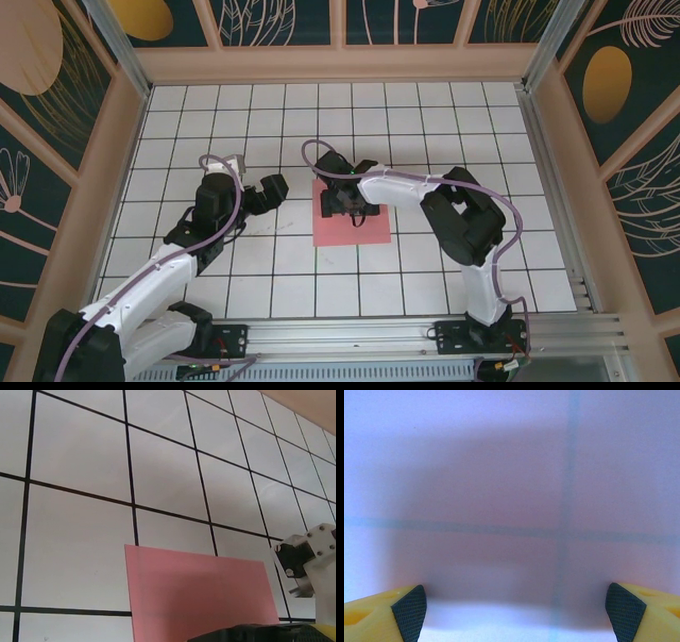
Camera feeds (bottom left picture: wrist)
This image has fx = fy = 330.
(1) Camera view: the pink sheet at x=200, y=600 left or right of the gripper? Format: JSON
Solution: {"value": "right"}
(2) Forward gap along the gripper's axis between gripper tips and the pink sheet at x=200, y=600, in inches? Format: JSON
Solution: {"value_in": 6.8}
